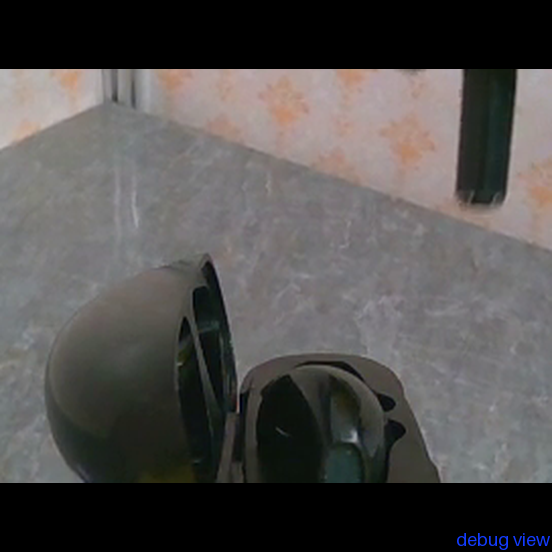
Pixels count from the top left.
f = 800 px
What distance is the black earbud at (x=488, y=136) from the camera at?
About 0.091 metres.
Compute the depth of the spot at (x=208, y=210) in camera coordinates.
Maybe 0.707 metres.
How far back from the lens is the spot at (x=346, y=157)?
Its depth is about 0.824 metres.
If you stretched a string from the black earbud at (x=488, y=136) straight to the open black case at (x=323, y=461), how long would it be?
I'd say 0.044 metres.
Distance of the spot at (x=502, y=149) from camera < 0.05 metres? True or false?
False.
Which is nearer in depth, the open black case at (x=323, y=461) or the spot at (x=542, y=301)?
The open black case at (x=323, y=461) is closer.
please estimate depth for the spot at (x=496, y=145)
Roughly 0.091 metres from the viewpoint.
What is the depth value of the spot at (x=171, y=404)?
Maybe 0.067 metres.
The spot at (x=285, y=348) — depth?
The camera is 0.562 metres from the spot at (x=285, y=348).
